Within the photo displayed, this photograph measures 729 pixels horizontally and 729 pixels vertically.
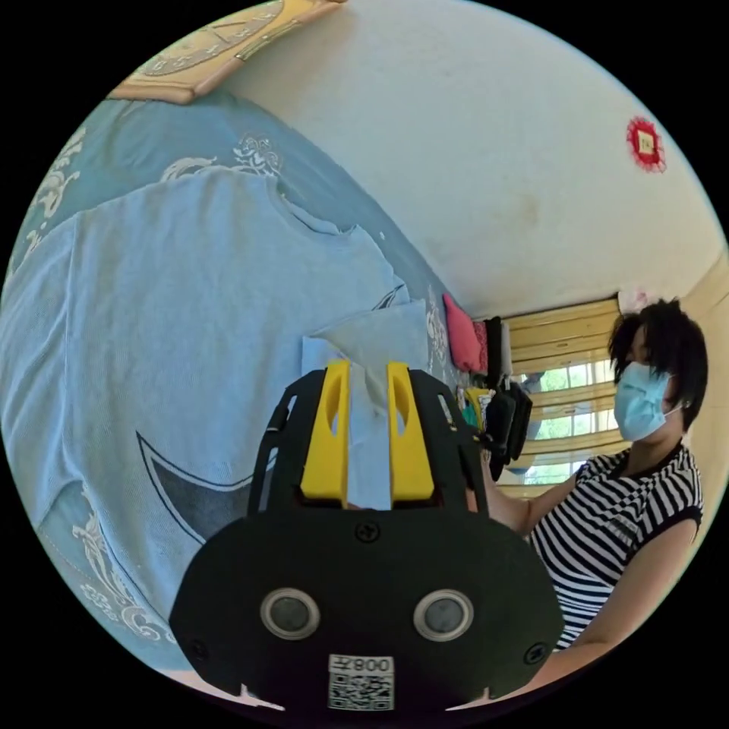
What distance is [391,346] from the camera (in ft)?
1.394

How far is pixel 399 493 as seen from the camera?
0.062m

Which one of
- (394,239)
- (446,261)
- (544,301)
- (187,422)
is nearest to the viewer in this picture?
(187,422)

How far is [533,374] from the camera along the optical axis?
1.433 meters

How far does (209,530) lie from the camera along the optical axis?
0.129 metres

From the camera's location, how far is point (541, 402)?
1.361 meters

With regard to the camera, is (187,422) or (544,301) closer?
(187,422)

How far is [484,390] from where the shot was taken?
2.777ft

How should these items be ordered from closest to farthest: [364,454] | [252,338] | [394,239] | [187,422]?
[187,422] < [252,338] < [364,454] < [394,239]

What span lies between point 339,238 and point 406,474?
37.7cm

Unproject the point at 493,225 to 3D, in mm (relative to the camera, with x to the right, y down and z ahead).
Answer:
(441, -512, 564)

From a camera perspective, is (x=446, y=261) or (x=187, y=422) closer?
(x=187, y=422)

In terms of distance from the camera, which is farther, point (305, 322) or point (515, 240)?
point (515, 240)

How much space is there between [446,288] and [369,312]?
2.553ft

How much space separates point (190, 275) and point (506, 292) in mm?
1423

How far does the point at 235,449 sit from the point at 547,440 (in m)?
1.988

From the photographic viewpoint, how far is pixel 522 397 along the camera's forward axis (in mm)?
961

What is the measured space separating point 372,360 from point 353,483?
0.203m

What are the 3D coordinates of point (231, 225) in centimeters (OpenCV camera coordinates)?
(-15.4, -16.4, 17.7)

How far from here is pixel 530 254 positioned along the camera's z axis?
2.255 feet

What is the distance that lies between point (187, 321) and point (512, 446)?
130.7 centimetres

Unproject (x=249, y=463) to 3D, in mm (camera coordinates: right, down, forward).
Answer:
(-116, 91, 179)

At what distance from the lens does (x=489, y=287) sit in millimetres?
1028
